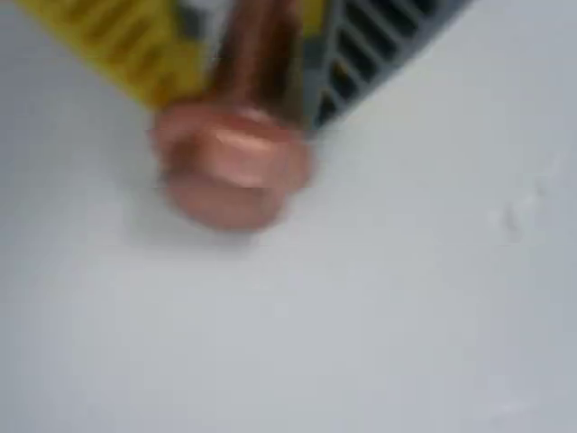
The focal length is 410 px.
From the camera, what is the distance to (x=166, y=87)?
8.4 cm

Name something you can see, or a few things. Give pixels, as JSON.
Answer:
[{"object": "copper bolt", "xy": [229, 168]}]

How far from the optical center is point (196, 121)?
78 millimetres

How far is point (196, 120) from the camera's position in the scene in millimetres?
78

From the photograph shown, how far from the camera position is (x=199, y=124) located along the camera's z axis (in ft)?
0.254
